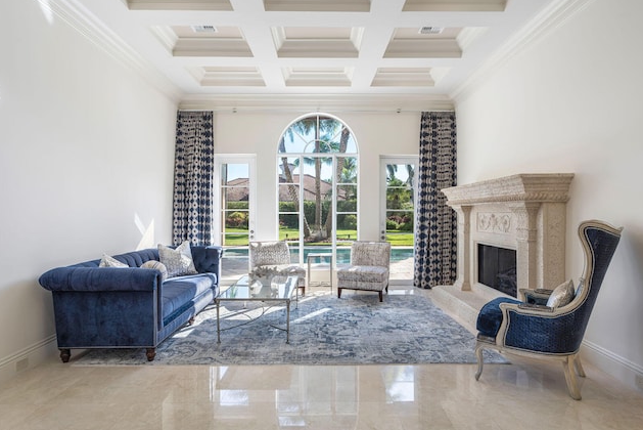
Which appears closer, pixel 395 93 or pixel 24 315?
pixel 24 315

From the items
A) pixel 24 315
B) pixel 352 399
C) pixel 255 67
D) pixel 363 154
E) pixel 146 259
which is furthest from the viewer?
pixel 363 154

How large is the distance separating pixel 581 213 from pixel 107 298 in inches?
170

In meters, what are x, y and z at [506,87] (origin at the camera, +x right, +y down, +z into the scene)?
(2.36, -1.62, 4.47)

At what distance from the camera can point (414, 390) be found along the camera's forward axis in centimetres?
265

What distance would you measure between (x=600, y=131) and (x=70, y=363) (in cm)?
502

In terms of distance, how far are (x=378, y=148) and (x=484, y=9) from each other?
2913mm

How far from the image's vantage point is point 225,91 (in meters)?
5.86

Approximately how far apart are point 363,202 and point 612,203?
3.76m

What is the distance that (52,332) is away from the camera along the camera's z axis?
3.30 metres

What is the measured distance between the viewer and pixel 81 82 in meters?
3.64

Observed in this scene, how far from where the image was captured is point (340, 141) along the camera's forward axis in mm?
6378

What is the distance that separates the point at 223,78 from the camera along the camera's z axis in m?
5.66

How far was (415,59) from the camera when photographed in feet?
15.5

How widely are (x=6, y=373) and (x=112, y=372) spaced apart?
77 centimetres

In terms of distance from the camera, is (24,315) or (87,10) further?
(87,10)

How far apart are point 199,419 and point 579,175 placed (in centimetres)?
371

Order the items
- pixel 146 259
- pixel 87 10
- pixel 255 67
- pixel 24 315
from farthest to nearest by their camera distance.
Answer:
pixel 255 67
pixel 146 259
pixel 87 10
pixel 24 315

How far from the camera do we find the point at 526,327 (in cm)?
265

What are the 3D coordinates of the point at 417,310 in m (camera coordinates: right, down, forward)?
(1.30, 1.29, 4.76)

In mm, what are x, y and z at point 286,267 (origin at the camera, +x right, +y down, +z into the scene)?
(-546, 826, 5498)

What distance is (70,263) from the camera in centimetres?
345

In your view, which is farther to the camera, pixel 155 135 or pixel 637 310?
pixel 155 135
